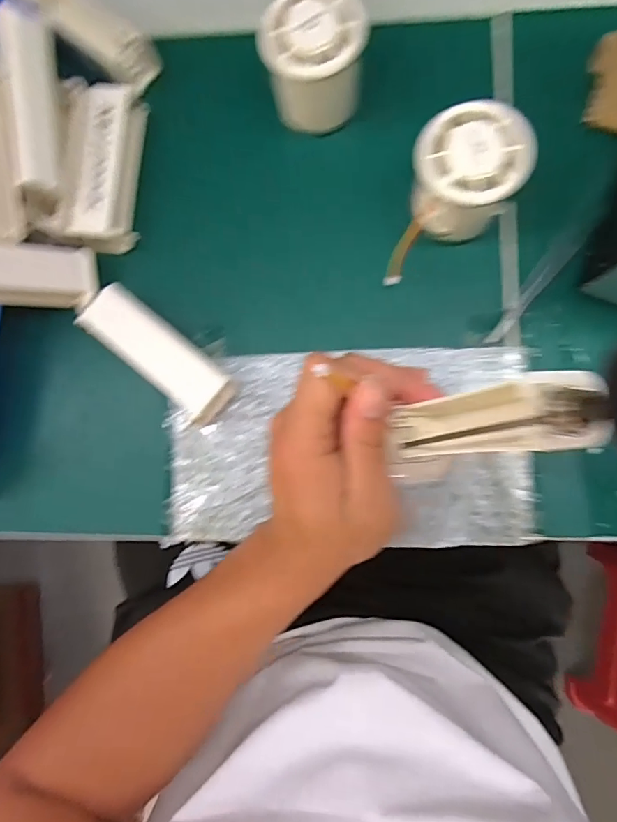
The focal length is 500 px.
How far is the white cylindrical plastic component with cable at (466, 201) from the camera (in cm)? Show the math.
Edge pixels: (527, 118), (383, 284)
Physical size ≈ 13.2 cm
Size in the image = √((527 - 383)² + (284 - 118)²) = 220 px
Distance = focal length × physical size / size in the image = 500 × 13.2 / 220 = 30.0 cm
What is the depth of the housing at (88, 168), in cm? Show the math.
Edge pixels: (117, 84), (83, 246)
Physical size ≈ 10.8 cm
Size in the image = √((117 - 83)² + (246 - 84)²) = 166 px
Distance = focal length × physical size / size in the image = 500 × 10.8 / 166 = 32.5 cm
